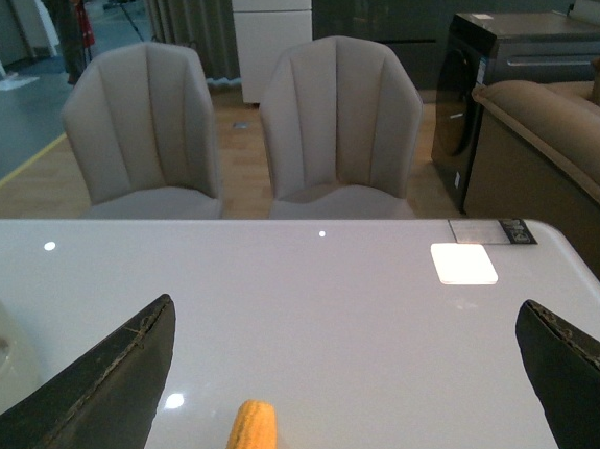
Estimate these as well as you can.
Q1. Does the end effector need a leftward or rightward shift to align with the corn?
A) right
B) left
A1. B)

Q2. On the wrist camera, does the arm need to shift up or down to be pointed dead at the corn?
A) down
B) up
A2. A)

Q3. I'd like the distance from the camera to the corn.
A) 163.3 cm
B) 35.9 cm
C) 98.6 cm
D) 59.5 cm
A3. B)

